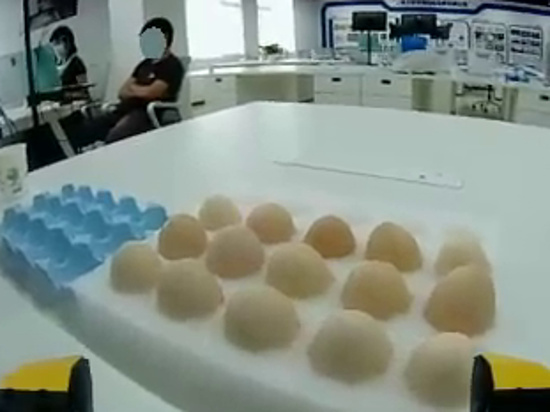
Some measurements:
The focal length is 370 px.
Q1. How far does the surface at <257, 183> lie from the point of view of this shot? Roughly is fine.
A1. 54 cm, roughly.

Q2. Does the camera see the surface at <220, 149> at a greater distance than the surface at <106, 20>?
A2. no

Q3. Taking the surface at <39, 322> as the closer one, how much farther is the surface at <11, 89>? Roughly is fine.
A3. Approximately 337 cm.

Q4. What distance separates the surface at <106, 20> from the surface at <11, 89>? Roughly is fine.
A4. ~203 cm

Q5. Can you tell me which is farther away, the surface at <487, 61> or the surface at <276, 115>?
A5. It's the surface at <487, 61>.

